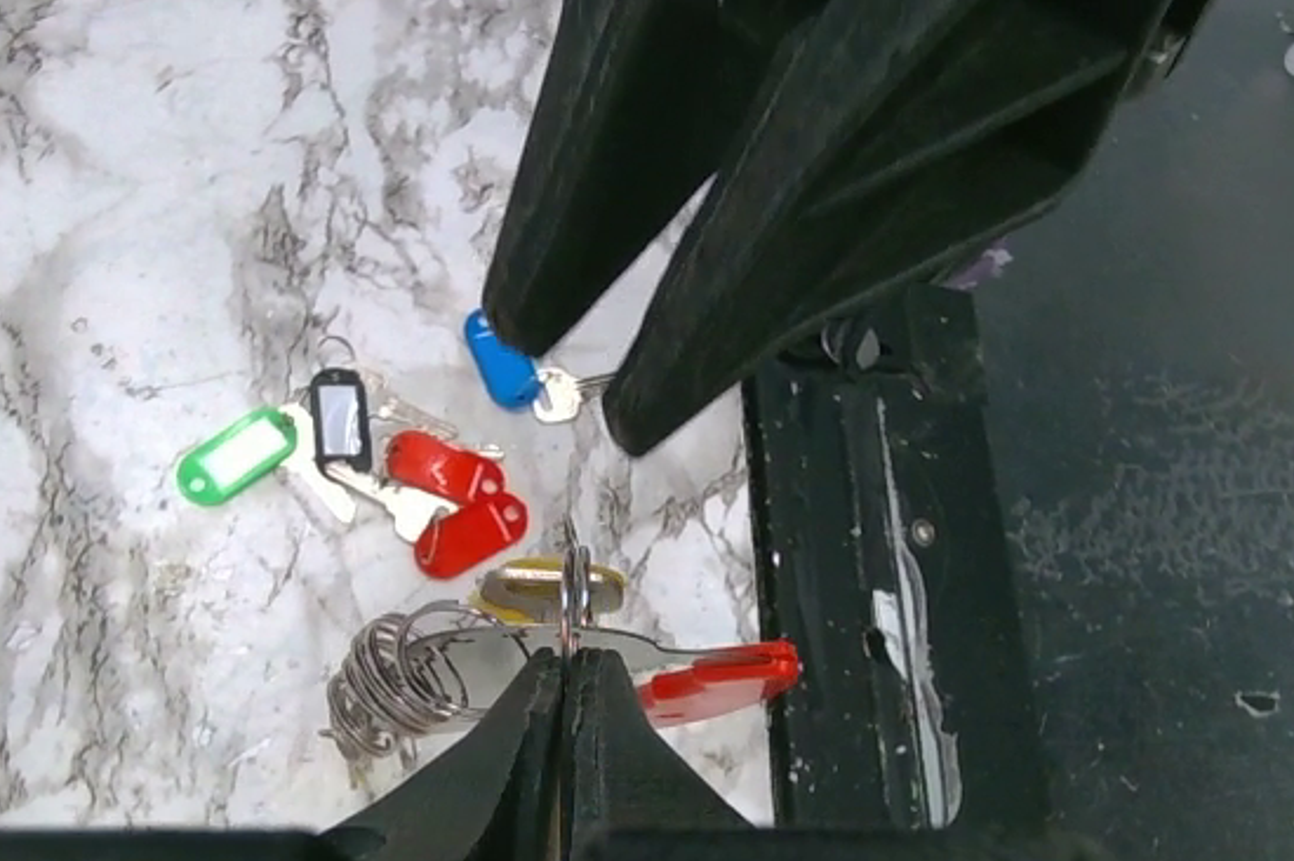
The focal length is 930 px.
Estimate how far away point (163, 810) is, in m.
0.307
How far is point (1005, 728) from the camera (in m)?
0.405
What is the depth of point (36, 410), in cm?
33.4
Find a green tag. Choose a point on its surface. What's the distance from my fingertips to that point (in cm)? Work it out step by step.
Where the fingertips would meet: at (573, 670), depth: about 14.9 cm
Green tag: at (257, 443), depth: about 35.0 cm
Ahead = object depth - fingertip depth = 35.0 - 14.9 = 20.1 cm
Right of the fingertips: about -13.0 cm
Down from the fingertips: about -6.1 cm
Straight-line distance = sqrt(ahead^2 + right^2 + down^2) = sqrt(20.1^2 + (-13.0)^2 + (-6.1)^2) = 24.7 cm
